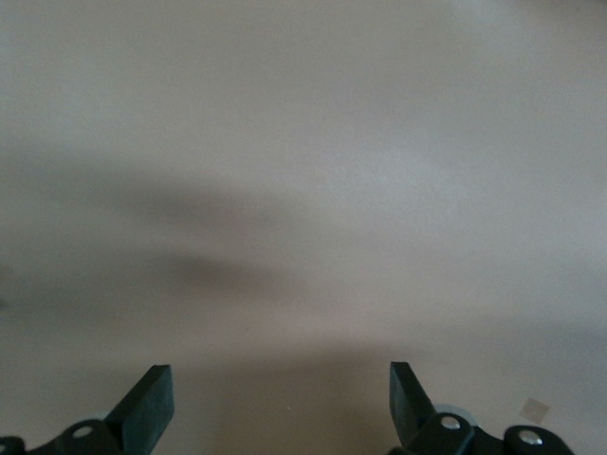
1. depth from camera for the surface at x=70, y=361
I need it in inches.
About 13.8 in.
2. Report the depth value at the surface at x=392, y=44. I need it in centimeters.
About 33.6 cm.
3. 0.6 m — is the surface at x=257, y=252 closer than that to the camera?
Yes.
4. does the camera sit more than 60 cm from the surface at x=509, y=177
No.
